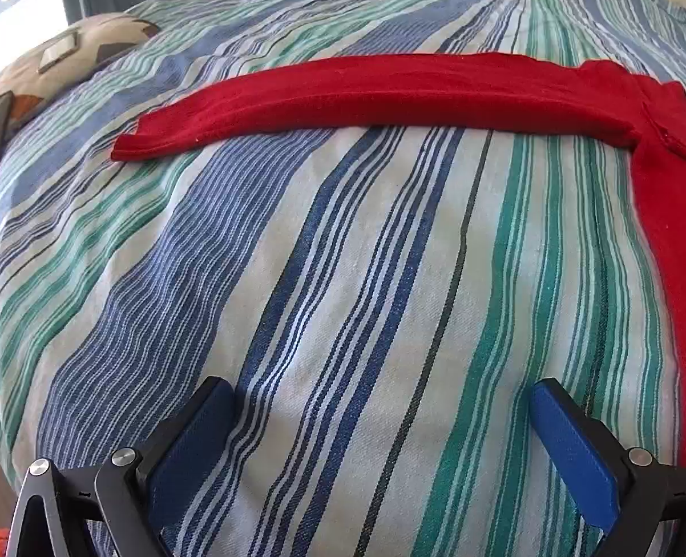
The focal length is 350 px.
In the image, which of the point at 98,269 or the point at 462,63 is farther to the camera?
the point at 462,63

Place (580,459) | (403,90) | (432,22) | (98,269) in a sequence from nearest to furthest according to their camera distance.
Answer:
(580,459), (98,269), (403,90), (432,22)

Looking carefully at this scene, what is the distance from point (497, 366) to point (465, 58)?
8.75 inches

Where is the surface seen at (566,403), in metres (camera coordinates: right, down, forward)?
(0.058, 0.033, 0.074)

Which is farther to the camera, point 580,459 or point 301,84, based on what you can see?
point 301,84

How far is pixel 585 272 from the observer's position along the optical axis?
10.7 centimetres

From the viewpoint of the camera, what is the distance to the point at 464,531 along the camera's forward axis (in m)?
0.068

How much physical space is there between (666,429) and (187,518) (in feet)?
0.491

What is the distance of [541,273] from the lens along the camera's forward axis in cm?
10.9

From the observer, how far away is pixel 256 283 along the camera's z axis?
11.6 centimetres

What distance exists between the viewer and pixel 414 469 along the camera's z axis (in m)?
0.079

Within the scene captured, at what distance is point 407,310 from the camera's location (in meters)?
0.105

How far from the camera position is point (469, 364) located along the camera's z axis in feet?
0.306

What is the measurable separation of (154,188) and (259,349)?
0.115 m

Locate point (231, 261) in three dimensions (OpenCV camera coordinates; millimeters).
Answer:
(-40, -6, 122)

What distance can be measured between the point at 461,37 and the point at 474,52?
1.68 inches

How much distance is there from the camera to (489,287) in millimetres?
107

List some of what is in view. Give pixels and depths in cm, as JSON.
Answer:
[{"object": "bedspread", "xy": [357, 273], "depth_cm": 11.4}]
